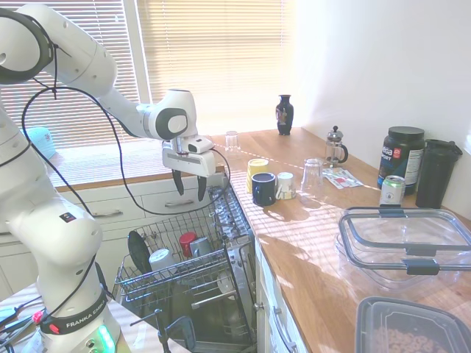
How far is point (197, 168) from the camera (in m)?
0.880
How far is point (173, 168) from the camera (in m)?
0.946
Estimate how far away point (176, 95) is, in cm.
79.9
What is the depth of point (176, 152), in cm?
89.4
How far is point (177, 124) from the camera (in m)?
0.778
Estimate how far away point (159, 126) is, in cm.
74.5
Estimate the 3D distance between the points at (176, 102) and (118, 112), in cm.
15.4
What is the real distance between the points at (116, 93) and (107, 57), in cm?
17.3
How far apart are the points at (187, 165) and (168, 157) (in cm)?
8.2
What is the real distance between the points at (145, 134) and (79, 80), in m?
0.246
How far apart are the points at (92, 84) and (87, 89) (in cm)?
1.9
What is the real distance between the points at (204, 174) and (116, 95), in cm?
32.3
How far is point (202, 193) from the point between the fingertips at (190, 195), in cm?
5.7
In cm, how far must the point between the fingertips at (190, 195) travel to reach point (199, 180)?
9.1
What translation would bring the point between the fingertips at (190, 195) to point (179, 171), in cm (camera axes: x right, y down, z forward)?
-3.7, -8.2, -1.2
